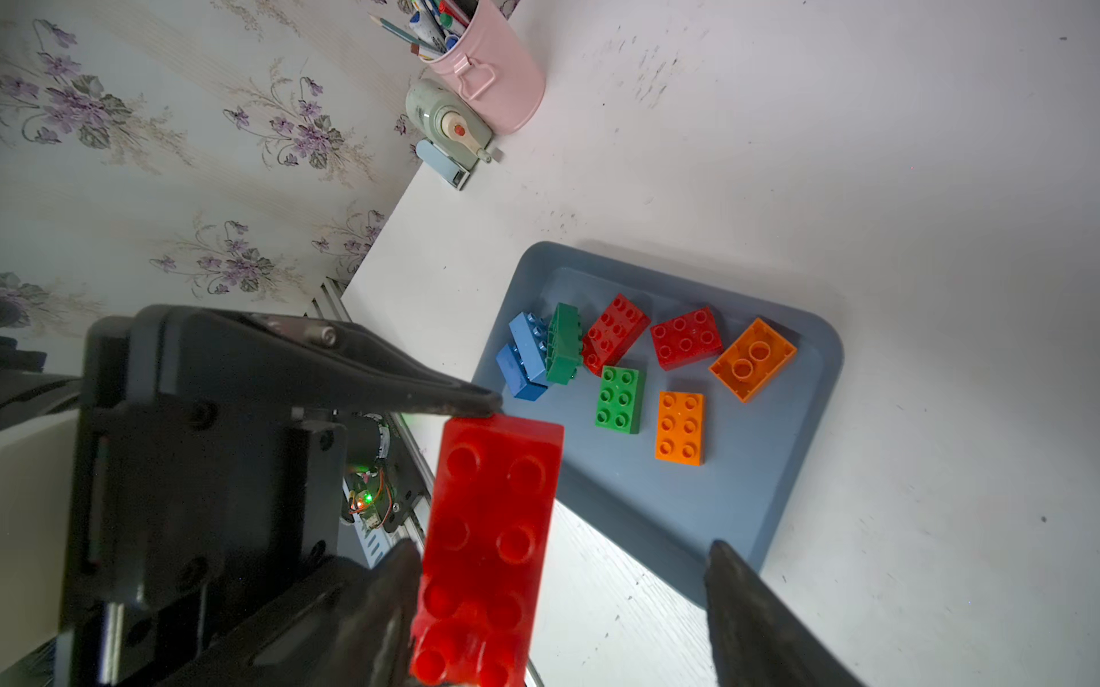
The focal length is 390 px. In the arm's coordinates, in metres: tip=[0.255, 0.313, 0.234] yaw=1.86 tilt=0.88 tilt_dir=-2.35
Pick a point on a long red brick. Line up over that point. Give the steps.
Long red brick: pixel (493, 535)
Going straight down, the gripper lands at: (711, 495)
Offset right in the picture: about -0.021 m
Offset up in the picture: about 0.003 m
Picture right, in the arm's axes = (cos(yaw), sin(yaw)) = (cos(1.86), sin(1.86)) = (-0.285, 0.958)
Picture up, in the arm's axes = (-sin(yaw), cos(yaw)) = (-0.958, -0.285)
Move = offset right * picture right + offset up * picture up = -0.021 * (-0.285, 0.958) + 0.003 * (-0.958, -0.285) = (0.003, -0.021) m
Target = tip + move = (0.255, 0.313) + (0.003, -0.021) = (0.258, 0.292) m
Length of the move = sqrt(0.003^2 + (-0.021)^2) = 0.021 m
Lined up before moving (within 0.02 m)? 0.021 >= 0.02, so no
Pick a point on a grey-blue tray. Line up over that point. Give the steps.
Grey-blue tray: pixel (655, 510)
Going straight down, the gripper lands at: (711, 495)
Offset right in the picture: about -0.043 m
Offset up in the picture: about -0.013 m
Picture right, in the arm's axes = (cos(yaw), sin(yaw)) = (cos(1.86), sin(1.86)) = (-0.285, 0.958)
Picture up, in the arm's axes = (-sin(yaw), cos(yaw)) = (-0.958, -0.285)
Move = offset right * picture right + offset up * picture up = -0.043 * (-0.285, 0.958) + (-0.013) * (-0.958, -0.285) = (0.025, -0.037) m
Target = tip + move = (0.255, 0.313) + (0.025, -0.037) = (0.280, 0.276) m
Length of the move = sqrt(0.025^2 + (-0.037)^2) = 0.045 m
Lined up before moving (within 0.02 m)? 0.045 >= 0.02, so no
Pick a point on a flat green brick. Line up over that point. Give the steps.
Flat green brick: pixel (619, 398)
Going straight down, the gripper lands at: (711, 495)
Offset right in the picture: about -0.061 m
Offset up in the picture: about 0.067 m
Picture right, in the arm's axes = (cos(yaw), sin(yaw)) = (cos(1.86), sin(1.86)) = (-0.285, 0.958)
Picture up, in the arm's axes = (-sin(yaw), cos(yaw)) = (-0.958, -0.285)
Move = offset right * picture right + offset up * picture up = -0.061 * (-0.285, 0.958) + 0.067 * (-0.958, -0.285) = (-0.047, -0.078) m
Target = tip + move = (0.255, 0.313) + (-0.047, -0.078) = (0.208, 0.235) m
Length of the move = sqrt((-0.047)^2 + (-0.078)^2) = 0.091 m
Lined up before moving (within 0.02 m)? 0.091 >= 0.02, so no
